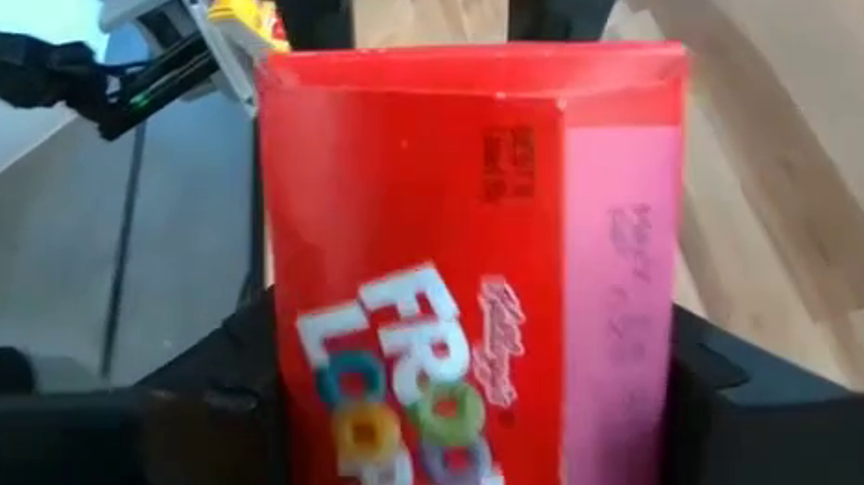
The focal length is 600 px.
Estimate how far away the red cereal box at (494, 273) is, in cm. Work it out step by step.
True span ≈ 4.6 cm
Endpoints: (276, 273), (671, 273)
Span in pixels = 671 - 276 = 395 px
Distance = focal length × true span / span in pixels = 600 × 4.6 / 395 = 7.0 cm
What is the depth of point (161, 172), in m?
2.32
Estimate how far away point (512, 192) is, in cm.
6.3
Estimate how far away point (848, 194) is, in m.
0.30
